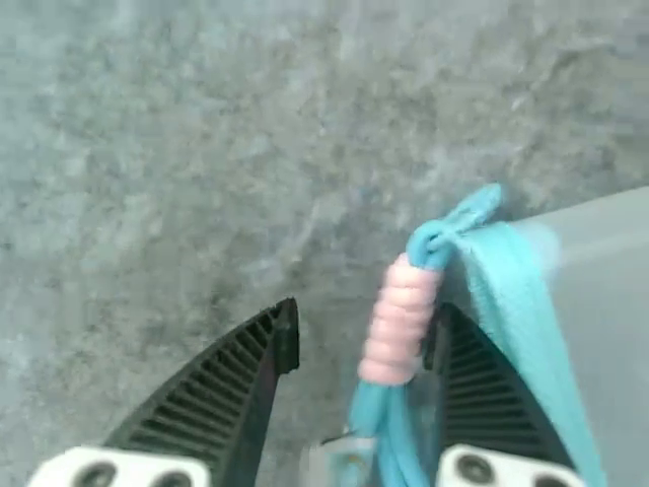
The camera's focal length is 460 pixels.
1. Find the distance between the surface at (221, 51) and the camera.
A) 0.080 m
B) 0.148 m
B) 0.148 m
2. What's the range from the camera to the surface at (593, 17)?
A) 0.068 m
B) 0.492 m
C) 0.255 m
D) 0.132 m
D) 0.132 m
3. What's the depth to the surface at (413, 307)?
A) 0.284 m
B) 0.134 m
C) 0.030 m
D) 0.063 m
B) 0.134 m
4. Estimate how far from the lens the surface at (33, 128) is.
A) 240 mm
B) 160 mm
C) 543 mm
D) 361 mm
B) 160 mm
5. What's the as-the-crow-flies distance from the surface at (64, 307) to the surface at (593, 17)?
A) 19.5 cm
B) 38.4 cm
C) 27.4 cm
A) 19.5 cm
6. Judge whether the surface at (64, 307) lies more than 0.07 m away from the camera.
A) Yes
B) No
A) Yes
